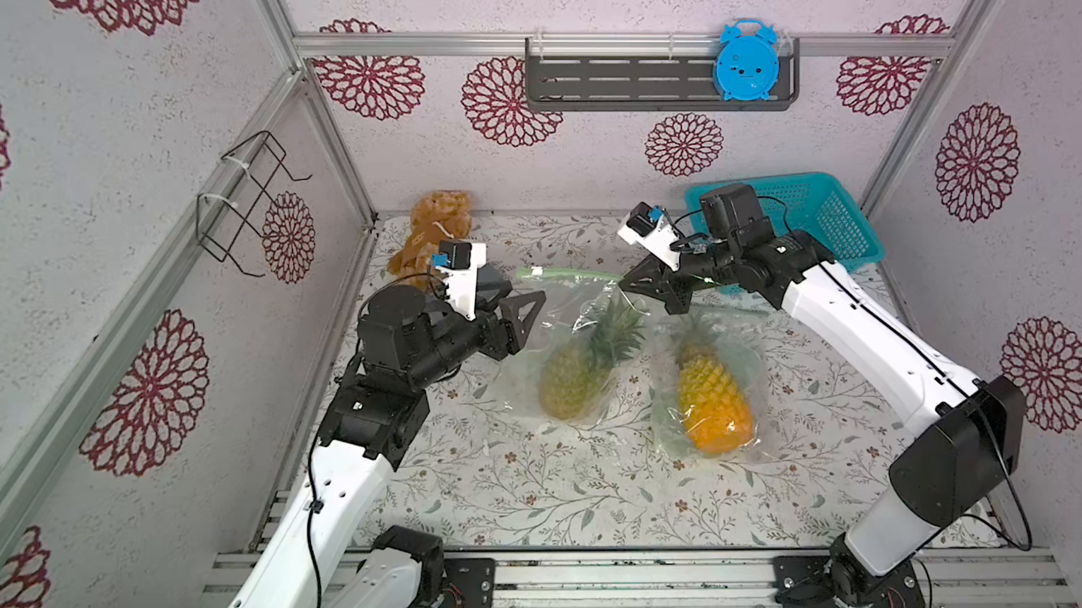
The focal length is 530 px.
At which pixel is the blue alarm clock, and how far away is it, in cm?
(746, 64), 90.2 cm
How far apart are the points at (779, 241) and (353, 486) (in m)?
0.490
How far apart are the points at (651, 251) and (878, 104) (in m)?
0.717
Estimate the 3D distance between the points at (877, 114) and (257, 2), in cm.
116.8
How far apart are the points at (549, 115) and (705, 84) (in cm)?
32.4
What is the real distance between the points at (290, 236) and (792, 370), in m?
0.965
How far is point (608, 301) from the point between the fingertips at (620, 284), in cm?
3.1
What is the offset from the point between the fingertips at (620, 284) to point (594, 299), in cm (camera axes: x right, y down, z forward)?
-3.8, 2.0, -1.4
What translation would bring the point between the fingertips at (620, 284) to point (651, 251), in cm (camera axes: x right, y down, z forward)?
3.5, -4.5, -8.8
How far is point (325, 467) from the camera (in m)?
0.478
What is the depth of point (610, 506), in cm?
83.0
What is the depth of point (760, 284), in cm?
57.2
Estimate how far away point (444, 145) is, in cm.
113.5
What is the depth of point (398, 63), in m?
0.991
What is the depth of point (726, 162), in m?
1.186
